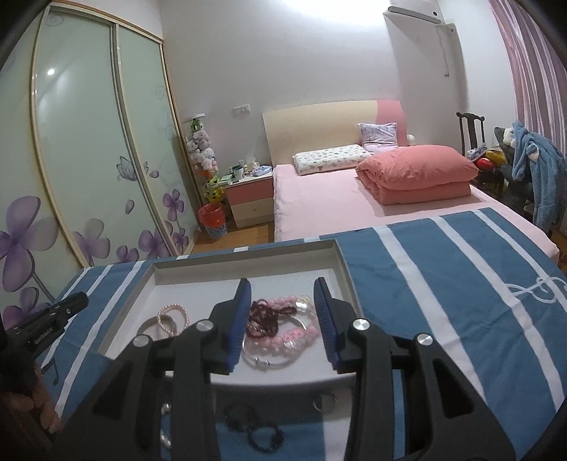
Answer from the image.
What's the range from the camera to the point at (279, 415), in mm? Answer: 144 mm
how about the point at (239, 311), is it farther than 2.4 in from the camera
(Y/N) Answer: Y
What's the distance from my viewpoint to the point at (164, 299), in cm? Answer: 30.9 cm
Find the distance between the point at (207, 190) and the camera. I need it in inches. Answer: 82.2 in
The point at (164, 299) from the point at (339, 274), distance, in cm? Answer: 27.9 cm
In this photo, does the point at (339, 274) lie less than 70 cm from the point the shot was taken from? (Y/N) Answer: Y
